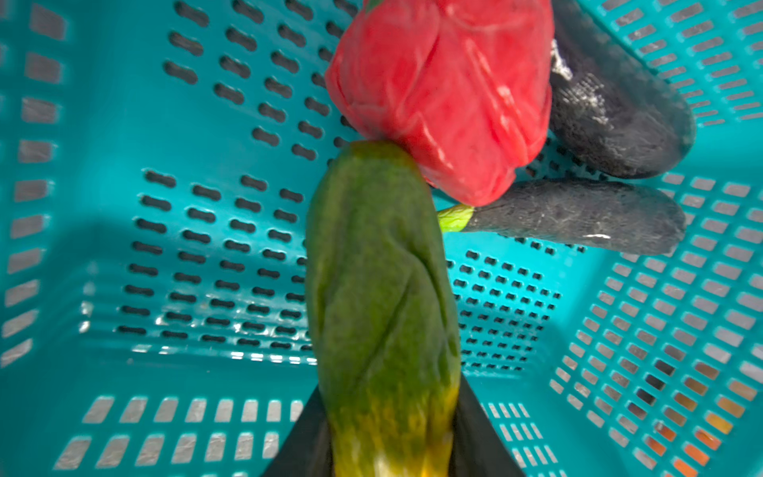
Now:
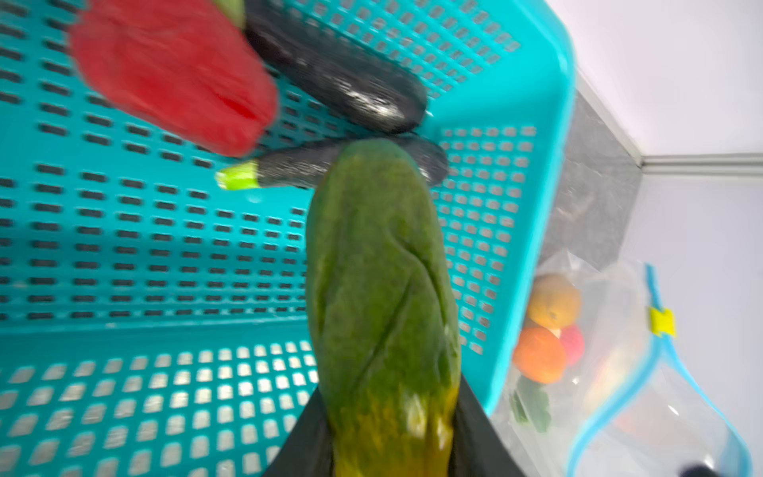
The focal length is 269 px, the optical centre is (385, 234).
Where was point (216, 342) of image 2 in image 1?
hidden
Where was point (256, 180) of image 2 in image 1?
[466, 224]
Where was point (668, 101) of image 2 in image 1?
out of view
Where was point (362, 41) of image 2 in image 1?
[642, 54]
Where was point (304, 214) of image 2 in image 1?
[478, 258]
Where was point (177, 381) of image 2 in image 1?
hidden
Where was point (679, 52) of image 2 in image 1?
out of view
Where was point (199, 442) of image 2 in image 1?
out of view
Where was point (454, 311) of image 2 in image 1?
moved
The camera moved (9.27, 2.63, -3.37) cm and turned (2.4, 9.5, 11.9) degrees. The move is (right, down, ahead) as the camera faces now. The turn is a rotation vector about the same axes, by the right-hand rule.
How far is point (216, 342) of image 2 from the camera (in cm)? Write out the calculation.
In image 1: hidden, so can't triangulate
Estimated depth: about 17.8 cm
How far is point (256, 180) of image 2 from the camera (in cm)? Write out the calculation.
In image 1: (466, 224)
Lens distortion: small
Corrected for the turn = (466, 224) rotated by (-2.4, -9.5, -11.9) degrees = (417, 224)
Disparity in x = 417 - 256 = 161 px
Pixels from centre = 417 - 385 = 32 px
Depth = (focal length * move right - pixels from centre * move ahead) / disparity = (269 * 9.27 - 32 * (-3.37)) / 161 = (2493.63 - (-107.84)) / 161 = 2601.47 / 161 = 16.2 cm
